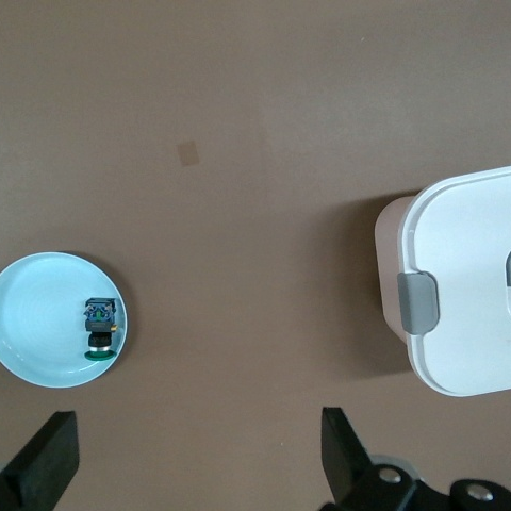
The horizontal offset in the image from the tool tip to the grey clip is 8.0in to the right.
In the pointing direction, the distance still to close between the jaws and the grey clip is 10.0in.
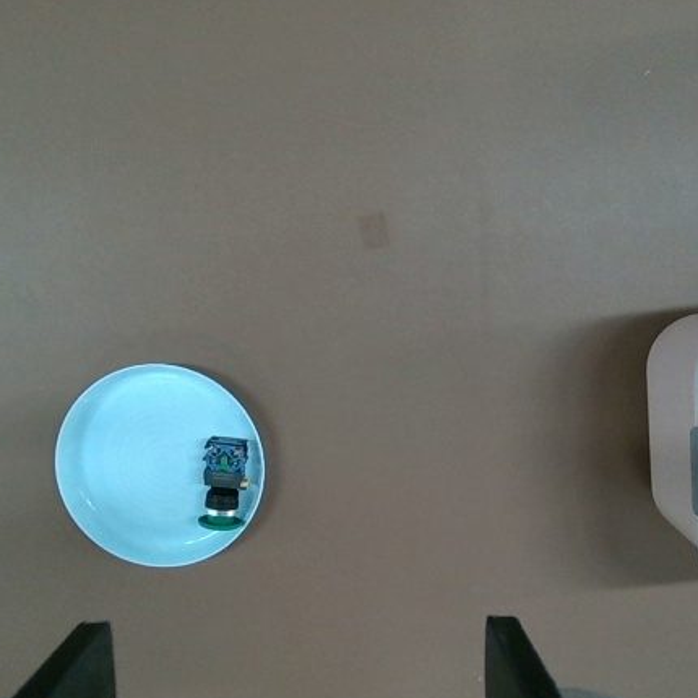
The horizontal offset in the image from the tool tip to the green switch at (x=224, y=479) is 3.6in to the left.
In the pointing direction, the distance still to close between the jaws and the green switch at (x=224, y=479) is 14.7in.
